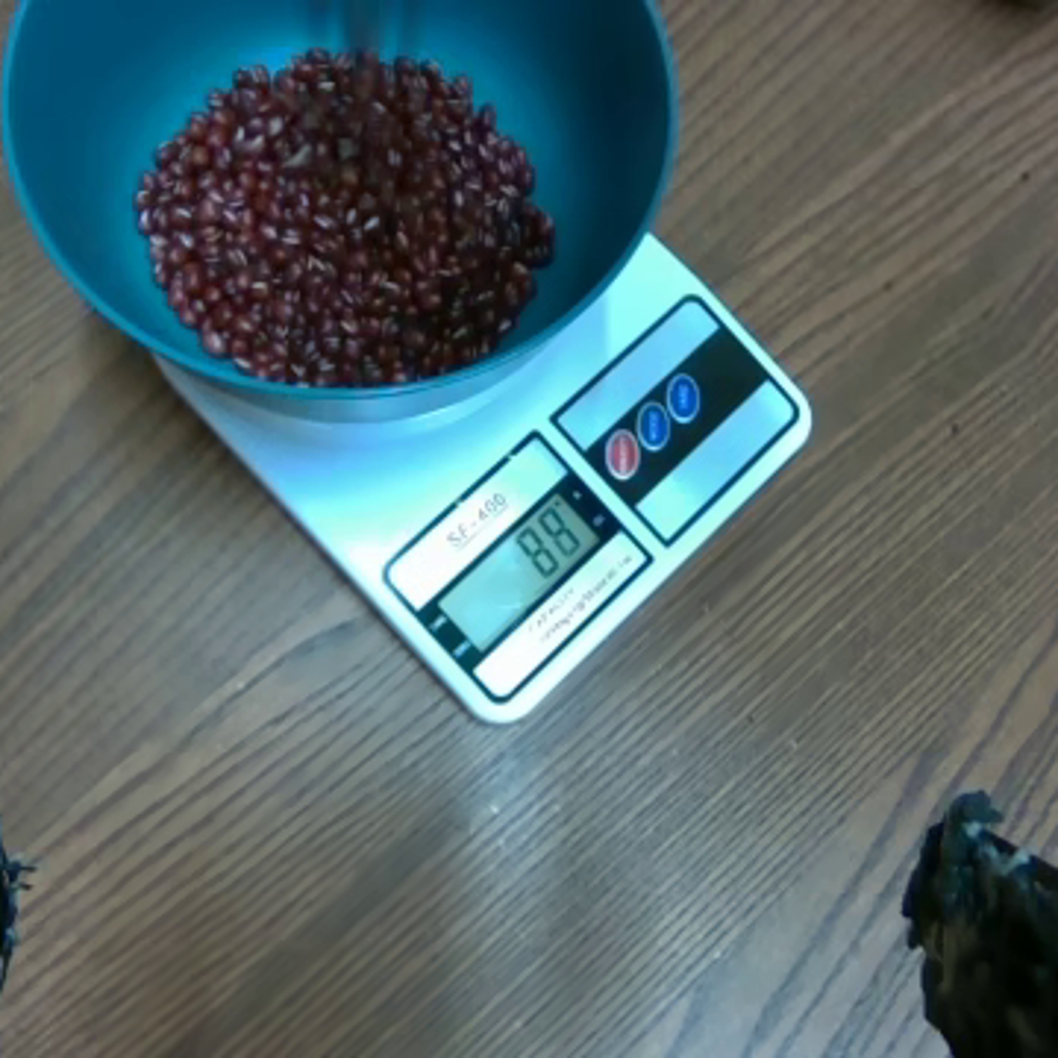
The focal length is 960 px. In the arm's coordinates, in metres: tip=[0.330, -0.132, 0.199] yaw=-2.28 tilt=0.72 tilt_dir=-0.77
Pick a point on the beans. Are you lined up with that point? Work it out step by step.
Beans: pixel (342, 218)
Going straight down, the gripper lands at: (435, 818)
Offset right in the image ≈ -0.032 m
Offset up in the image ≈ 0.170 m
Image right, in the arm's axes = (cos(yaw), sin(yaw)) = (cos(-2.28), sin(-2.28)) = (-0.651, -0.759)
Image up, in the arm's axes = (-sin(yaw), cos(yaw)) = (0.759, -0.651)
Move = offset right × image right + offset up × image up = -0.032 × (-0.651, -0.759) + 0.170 × (0.759, -0.651) = (0.150, -0.086) m
New position = tip + move = (0.330, -0.132) + (0.150, -0.086) = (0.480, -0.218) m
Length of the move = √(0.150² + (-0.086)²) = 0.173 m
Lined up (within 0.02 m)? 0.173 ≥ 0.02, so no
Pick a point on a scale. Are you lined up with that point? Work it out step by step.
Scale: pixel (533, 545)
Going straight down, the gripper lands at: (435, 818)
Offset right in the image ≈ 0.029 m
Offset up in the image ≈ 0.081 m
Image right, in the arm's axes = (cos(yaw), sin(yaw)) = (cos(-2.28), sin(-2.28)) = (-0.651, -0.759)
Image up, in the arm's axes = (-sin(yaw), cos(yaw)) = (0.759, -0.651)
Move = offset right × image right + offset up × image up = 0.029 × (-0.651, -0.759) + 0.081 × (0.759, -0.651) = (0.043, -0.075) m
New position = tip + move = (0.330, -0.132) + (0.043, -0.075) = (0.373, -0.207) m
Length of the move = √(0.043² + (-0.075)²) = 0.086 m
Lined up (within 0.02 m)? 0.086 ≥ 0.02, so no
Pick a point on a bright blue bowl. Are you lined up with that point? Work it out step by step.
Bright blue bowl: pixel (627, 133)
Going straight down, the gripper lands at: (435, 818)
Offset right in the image ≈ 0.048 m
Offset up in the image ≈ 0.182 m
Image right, in the arm's axes = (cos(yaw), sin(yaw)) = (cos(-2.28), sin(-2.28)) = (-0.651, -0.759)
Image up, in the arm's axes = (-sin(yaw), cos(yaw)) = (0.759, -0.651)
Move = offset right × image right + offset up × image up = 0.048 × (-0.651, -0.759) + 0.182 × (0.759, -0.651) = (0.107, -0.155) m
New position = tip + move = (0.330, -0.132) + (0.107, -0.155) = (0.437, -0.287) m
Length of the move = √(0.107² + (-0.155)²) = 0.188 m
Lined up (within 0.02 m)? 0.188 ≥ 0.02, so no
